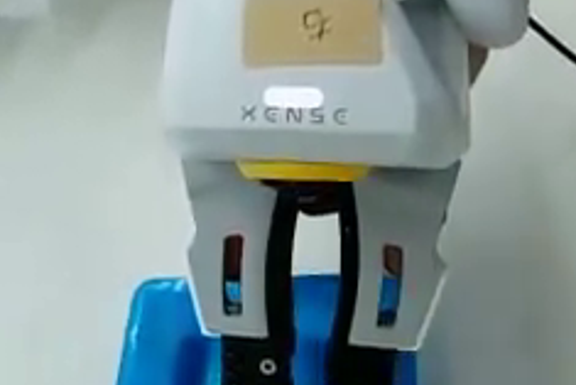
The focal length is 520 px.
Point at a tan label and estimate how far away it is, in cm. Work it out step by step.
Position in the image: (332, 25)
Edge pixels: (243, 29), (380, 26)
Size in pixels = sqrt((380 - 243)^2 + (29 - 26)^2) = 137 px
True size ≈ 2.5 cm
Distance = focal length * true size / size in pixels = 520 * 2.5 / 137 = 9.5 cm
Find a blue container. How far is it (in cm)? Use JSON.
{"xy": [167, 381], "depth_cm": 23.0}
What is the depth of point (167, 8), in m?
0.510
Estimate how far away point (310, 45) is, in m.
0.093
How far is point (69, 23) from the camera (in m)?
0.522
